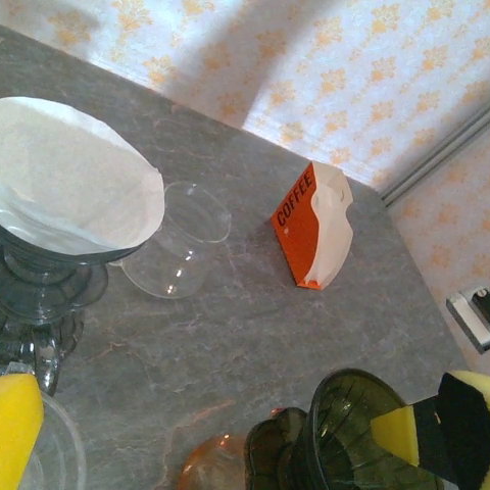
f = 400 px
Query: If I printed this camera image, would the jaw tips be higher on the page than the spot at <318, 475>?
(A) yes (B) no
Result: A
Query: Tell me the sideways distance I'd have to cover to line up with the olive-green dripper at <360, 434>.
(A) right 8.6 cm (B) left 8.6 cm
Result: A
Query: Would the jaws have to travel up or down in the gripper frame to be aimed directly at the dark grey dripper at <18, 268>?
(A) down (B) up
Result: A
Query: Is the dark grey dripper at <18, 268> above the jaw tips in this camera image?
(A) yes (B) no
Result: A
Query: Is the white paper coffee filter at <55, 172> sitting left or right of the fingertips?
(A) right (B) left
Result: B
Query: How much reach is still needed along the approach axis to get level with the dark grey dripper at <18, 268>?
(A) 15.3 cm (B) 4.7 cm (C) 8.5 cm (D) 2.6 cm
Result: A
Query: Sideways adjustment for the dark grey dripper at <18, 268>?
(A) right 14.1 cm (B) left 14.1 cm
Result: B
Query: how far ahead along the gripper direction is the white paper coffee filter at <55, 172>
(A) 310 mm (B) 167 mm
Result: B
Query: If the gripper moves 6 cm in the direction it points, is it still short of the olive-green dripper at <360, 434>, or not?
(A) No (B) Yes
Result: B
